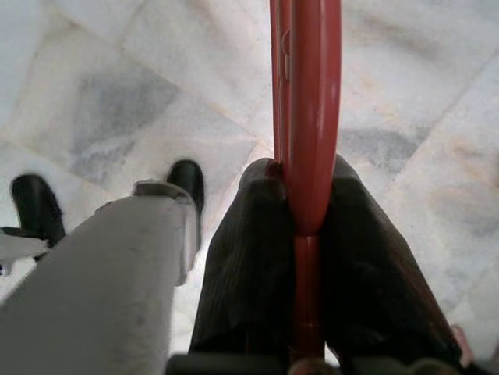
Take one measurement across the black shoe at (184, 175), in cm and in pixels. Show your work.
Real size ≈ 8.4 cm
Opposite edges: (174, 164), (204, 195)
Apparent size = sqrt((204 - 174)^2 + (195 - 164)^2) = 43 px
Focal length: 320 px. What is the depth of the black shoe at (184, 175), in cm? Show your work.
Distance = focal length * real size / apparent size = 320 * 8.4 / 43 = 62.5 cm
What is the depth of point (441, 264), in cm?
70.7
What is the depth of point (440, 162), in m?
0.67
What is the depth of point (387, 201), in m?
0.67
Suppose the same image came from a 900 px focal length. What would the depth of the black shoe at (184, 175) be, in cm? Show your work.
Distance = focal length * real size / apparent size = 900 * 8.4 / 43 = 175.8 cm
